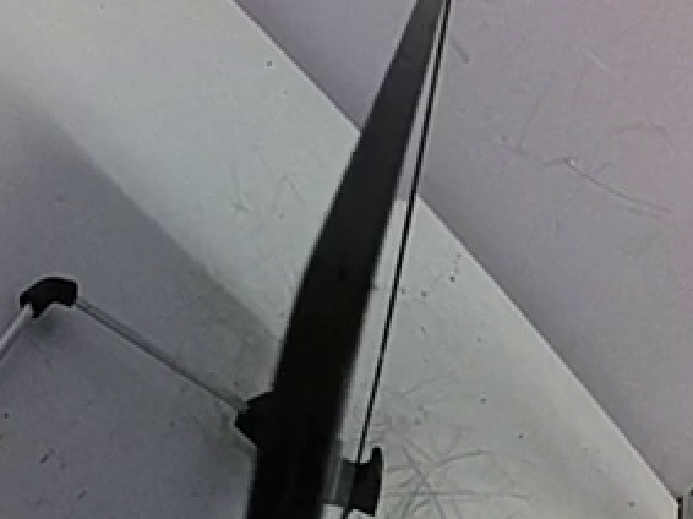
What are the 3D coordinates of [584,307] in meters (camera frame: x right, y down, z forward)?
(0.205, 0.039, 0.700)

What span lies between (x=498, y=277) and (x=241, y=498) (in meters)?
0.44

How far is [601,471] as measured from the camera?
59.6 cm

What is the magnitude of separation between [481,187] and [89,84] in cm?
36.7

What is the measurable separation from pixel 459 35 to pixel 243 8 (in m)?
0.21

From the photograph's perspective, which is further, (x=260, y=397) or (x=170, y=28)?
(x=170, y=28)

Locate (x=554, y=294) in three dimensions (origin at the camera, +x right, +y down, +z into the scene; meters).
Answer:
(0.180, 0.029, 0.707)

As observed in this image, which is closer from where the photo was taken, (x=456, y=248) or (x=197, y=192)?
(x=197, y=192)

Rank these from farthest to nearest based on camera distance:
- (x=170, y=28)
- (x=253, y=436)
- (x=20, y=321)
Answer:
(x=170, y=28) > (x=253, y=436) > (x=20, y=321)

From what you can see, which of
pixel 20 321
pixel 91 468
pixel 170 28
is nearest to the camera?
pixel 91 468

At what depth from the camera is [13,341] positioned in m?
0.30

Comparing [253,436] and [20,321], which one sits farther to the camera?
[253,436]

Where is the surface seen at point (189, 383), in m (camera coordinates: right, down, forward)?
(-0.068, 0.053, 0.353)

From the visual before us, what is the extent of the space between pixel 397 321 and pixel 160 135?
18.7cm

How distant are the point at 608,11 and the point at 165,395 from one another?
50.0 centimetres

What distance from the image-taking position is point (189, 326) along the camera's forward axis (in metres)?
0.38

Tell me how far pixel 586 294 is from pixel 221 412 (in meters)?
0.43

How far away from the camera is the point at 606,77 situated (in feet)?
2.17

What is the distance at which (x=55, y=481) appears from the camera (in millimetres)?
270

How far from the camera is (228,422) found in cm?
35.1

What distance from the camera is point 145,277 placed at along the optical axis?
38.1 centimetres

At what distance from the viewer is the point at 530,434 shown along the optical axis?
55.1 cm

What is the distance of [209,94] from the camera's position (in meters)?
0.56
